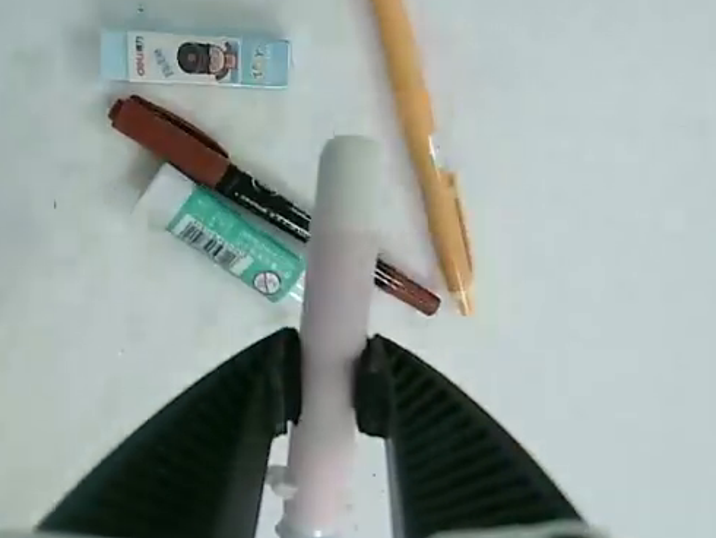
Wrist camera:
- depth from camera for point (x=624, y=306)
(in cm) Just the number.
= 30.1
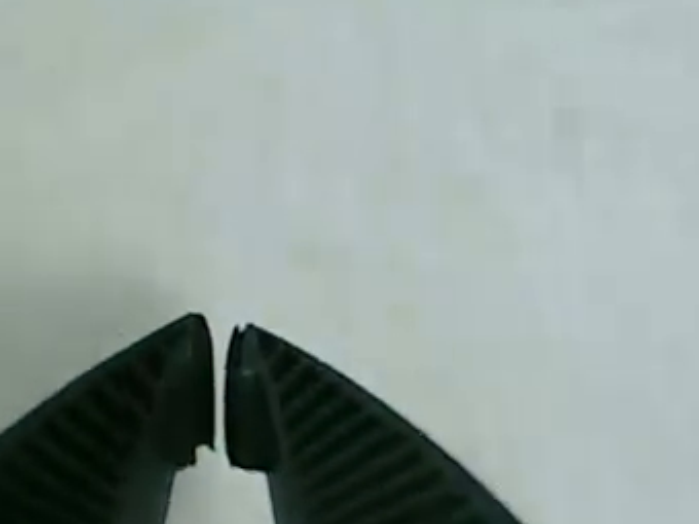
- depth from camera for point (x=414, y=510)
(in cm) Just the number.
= 9.6
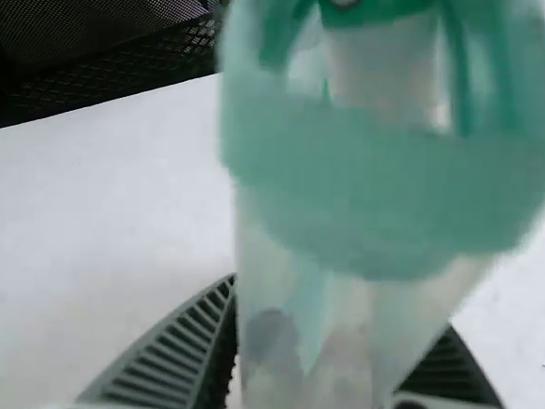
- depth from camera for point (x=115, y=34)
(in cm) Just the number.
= 63.7
